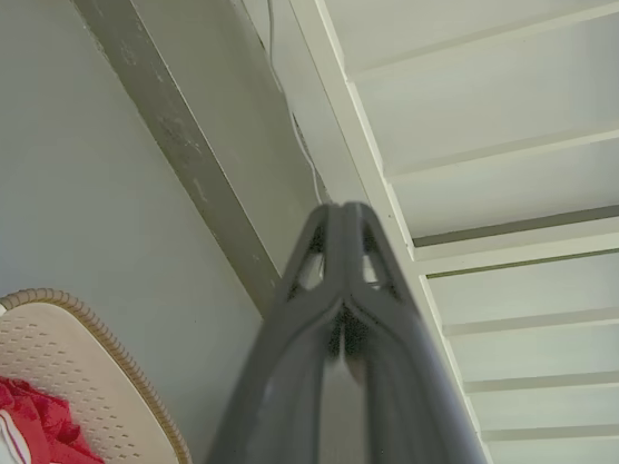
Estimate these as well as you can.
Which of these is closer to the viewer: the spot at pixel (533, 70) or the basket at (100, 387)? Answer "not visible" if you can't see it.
Going with the basket at (100, 387).
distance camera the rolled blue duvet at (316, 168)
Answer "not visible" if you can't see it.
not visible
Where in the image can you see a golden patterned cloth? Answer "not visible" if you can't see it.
not visible
